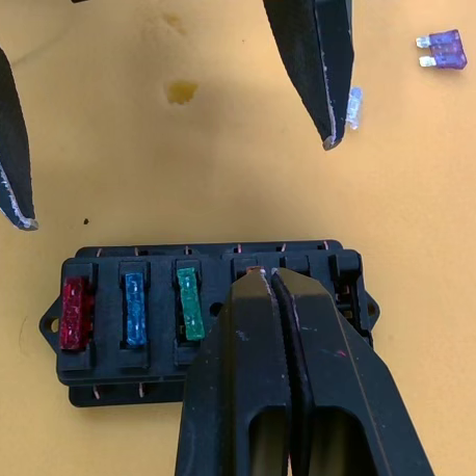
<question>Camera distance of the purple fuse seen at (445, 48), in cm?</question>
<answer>18 centimeters</answer>
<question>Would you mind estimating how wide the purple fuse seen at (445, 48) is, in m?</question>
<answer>0.02 meters</answer>
